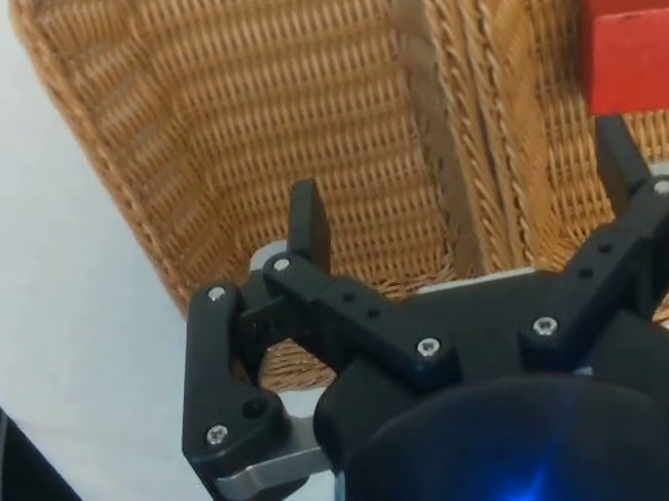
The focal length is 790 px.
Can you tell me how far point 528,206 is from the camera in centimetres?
41.8

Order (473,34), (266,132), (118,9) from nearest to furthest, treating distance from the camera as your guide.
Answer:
(473,34) < (118,9) < (266,132)

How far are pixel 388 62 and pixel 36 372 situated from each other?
378 millimetres

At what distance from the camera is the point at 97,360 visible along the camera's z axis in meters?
0.61

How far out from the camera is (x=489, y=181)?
1.341 ft

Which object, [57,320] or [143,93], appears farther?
[57,320]

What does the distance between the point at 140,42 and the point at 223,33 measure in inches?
1.76

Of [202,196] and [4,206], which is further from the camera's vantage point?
[4,206]

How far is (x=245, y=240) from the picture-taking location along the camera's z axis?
0.51 m

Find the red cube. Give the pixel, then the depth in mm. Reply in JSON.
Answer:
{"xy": [646, 38], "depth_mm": 353}

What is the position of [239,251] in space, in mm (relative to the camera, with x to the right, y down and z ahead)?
(-62, 1, 514)

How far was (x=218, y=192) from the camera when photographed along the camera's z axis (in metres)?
0.49

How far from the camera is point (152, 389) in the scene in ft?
2.04

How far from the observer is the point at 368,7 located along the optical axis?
0.41 m

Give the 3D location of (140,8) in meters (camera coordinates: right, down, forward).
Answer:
(-0.100, -0.126, 0.420)

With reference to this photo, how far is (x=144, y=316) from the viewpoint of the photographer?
57.3cm

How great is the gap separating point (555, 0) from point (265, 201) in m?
0.20

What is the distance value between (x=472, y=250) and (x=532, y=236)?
3.8cm
